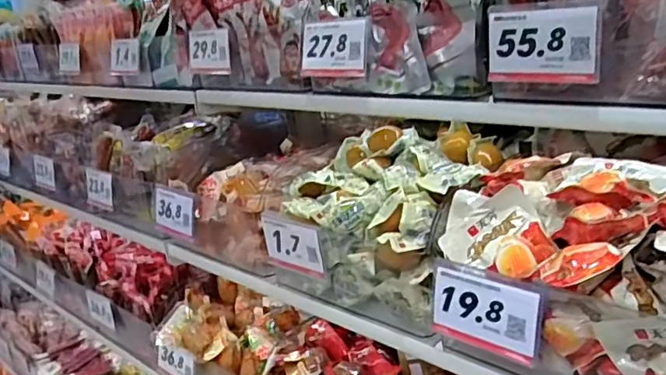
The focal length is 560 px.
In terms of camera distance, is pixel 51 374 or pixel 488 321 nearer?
pixel 488 321

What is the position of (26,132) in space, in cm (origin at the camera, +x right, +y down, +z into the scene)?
(-62.0, -11.1, 113.3)

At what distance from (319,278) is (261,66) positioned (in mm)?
300

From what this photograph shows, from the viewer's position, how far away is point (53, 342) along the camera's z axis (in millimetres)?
1272

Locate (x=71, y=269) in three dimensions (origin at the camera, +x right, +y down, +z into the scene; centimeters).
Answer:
(-50.2, 15.7, 107.2)

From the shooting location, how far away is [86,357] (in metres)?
1.185

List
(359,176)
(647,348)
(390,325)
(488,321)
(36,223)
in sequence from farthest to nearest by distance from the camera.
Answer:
(36,223) > (359,176) > (390,325) > (488,321) > (647,348)

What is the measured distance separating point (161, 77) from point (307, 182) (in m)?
0.403

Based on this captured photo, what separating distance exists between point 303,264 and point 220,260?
0.630ft

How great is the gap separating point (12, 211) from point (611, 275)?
1268mm

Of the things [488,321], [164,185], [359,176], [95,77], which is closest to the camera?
[488,321]

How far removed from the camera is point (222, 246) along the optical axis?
30.55 inches

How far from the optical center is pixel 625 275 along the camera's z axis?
41.4 cm

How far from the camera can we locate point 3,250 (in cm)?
131.1

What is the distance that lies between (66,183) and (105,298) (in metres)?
0.238

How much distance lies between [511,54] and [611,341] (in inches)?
9.88

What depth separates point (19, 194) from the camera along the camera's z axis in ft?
4.344

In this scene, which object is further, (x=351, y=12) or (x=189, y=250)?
(x=189, y=250)

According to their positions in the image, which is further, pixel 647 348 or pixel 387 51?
pixel 387 51

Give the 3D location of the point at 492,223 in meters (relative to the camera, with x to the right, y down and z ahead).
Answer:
(0.143, 0.032, 0.499)

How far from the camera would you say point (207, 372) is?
0.817 meters

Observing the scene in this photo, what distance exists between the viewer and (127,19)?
98.0cm

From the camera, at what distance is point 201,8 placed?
0.776m
